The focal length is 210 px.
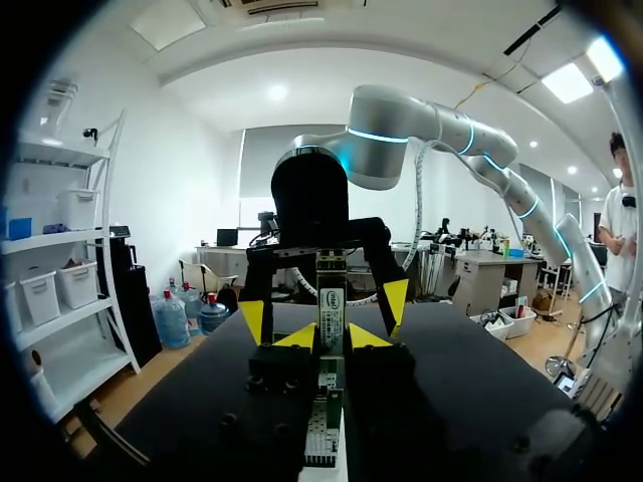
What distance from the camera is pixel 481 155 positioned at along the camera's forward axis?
0.372m

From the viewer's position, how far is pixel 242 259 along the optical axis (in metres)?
3.056

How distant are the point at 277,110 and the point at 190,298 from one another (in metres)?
2.482

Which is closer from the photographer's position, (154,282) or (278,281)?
(154,282)

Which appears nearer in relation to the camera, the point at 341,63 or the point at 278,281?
the point at 341,63

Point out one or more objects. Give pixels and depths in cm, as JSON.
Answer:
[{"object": "module", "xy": [331, 295], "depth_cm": 10.6}]

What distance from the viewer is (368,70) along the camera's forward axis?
150.4 centimetres

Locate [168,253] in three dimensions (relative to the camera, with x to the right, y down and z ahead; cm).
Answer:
(-179.3, 8.7, 181.6)

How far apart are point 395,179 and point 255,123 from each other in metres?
3.175

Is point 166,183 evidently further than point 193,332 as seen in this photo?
Yes

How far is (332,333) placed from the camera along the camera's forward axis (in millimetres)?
104

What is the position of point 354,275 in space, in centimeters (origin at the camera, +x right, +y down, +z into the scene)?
(29.2, 38.9, 270.9)

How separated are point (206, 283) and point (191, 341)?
0.589m

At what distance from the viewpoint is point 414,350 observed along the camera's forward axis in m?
0.384

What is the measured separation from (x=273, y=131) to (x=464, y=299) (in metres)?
3.382

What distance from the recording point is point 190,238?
2243 mm

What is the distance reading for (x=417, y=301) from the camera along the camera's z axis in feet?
5.176

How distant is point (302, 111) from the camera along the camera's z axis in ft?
8.009
